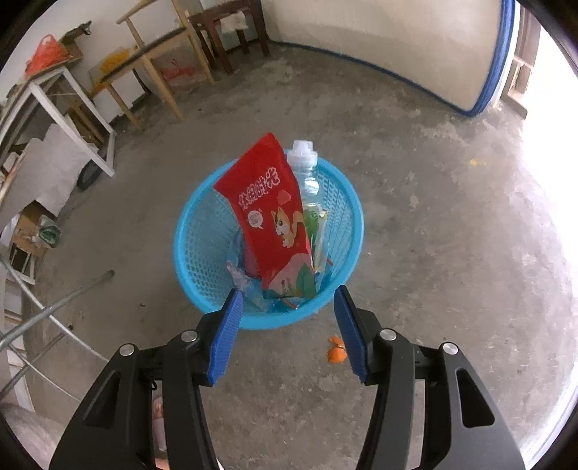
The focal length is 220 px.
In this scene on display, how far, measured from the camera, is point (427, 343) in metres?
0.335

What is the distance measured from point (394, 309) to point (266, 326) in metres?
0.283

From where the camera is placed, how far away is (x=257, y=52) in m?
1.072

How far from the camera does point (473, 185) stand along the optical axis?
1.438ft

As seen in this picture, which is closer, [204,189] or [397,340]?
[397,340]

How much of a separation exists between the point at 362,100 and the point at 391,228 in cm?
51.4

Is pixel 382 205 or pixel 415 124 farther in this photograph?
pixel 415 124

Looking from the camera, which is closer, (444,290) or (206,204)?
(206,204)

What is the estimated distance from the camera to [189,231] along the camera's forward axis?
300 mm

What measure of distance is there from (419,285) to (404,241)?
0.327 feet

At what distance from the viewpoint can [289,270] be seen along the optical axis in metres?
0.238

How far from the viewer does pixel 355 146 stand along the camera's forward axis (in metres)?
0.560

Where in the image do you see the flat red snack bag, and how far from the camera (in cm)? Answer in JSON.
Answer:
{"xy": [273, 217], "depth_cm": 23.6}

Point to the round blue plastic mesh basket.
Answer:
[205,247]

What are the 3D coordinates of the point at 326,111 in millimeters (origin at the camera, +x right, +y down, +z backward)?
(133, -426, -649)

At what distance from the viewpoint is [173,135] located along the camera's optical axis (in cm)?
78.9

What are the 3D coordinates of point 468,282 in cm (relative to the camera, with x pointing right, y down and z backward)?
(39.6, 9.5, -35.7)

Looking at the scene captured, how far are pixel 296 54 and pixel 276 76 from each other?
0.319m

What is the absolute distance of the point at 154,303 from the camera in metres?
0.485
